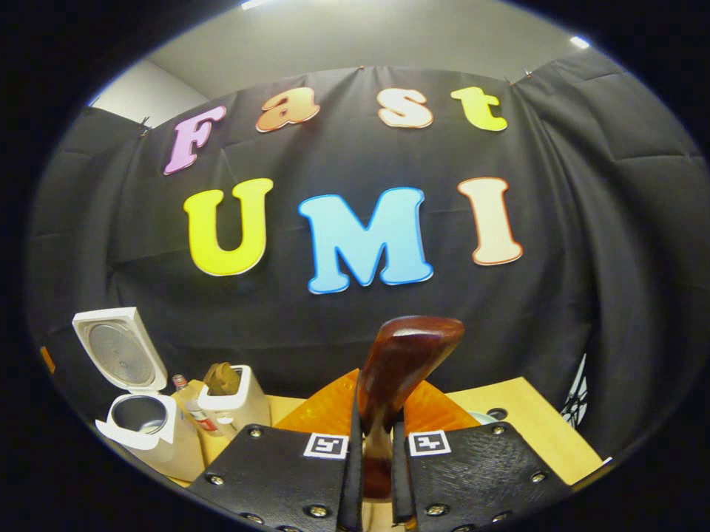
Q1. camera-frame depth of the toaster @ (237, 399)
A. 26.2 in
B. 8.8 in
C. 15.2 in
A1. C.

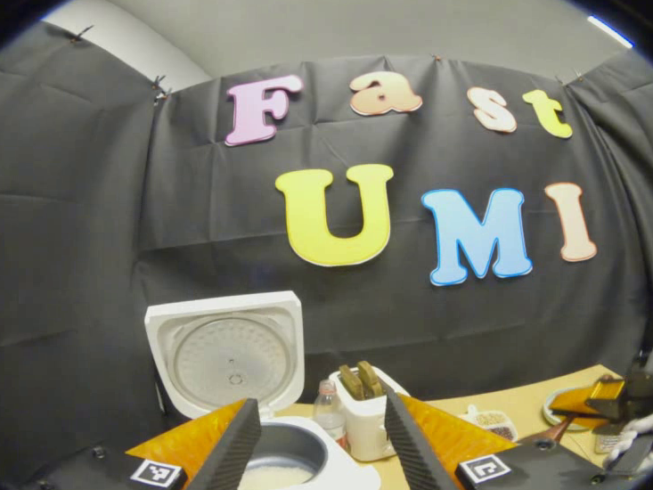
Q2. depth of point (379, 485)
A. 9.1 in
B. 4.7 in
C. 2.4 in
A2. A.

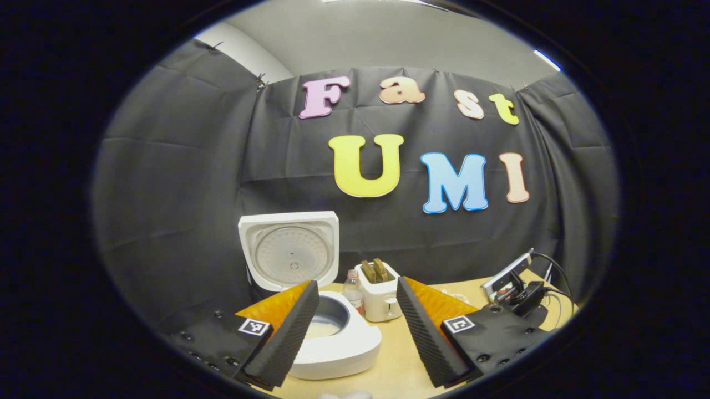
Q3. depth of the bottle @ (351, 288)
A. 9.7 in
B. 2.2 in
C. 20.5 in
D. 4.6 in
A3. C.

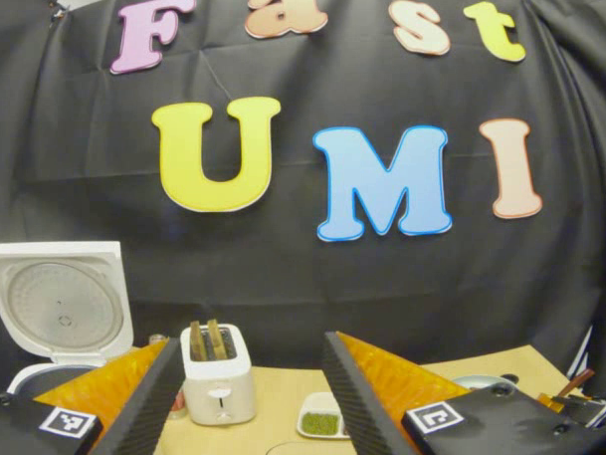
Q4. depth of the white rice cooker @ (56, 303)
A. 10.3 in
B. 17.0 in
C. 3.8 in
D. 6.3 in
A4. B.

